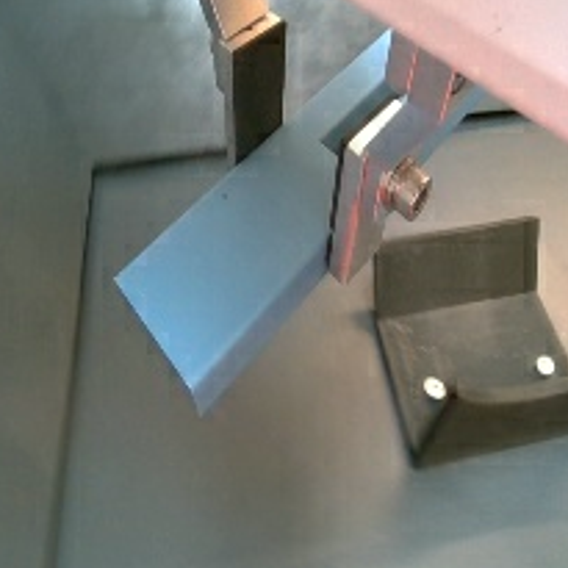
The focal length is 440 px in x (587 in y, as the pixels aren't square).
Which one is closer up, point (228, 469) or the spot located at (236, 272)? the spot located at (236, 272)
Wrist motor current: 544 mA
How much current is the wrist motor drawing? The wrist motor is drawing 544 mA.
Give me the depth of point (20, 153). I need it in cm. around 30.3 centimeters
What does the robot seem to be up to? handling a blue, bar-like part
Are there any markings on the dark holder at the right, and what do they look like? two round white spots
What's the range from the camera to point (242, 497) (cm)? around 24.9 centimeters
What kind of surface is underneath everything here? It's a smooth, plain grey surface with a few dark seams or edges.
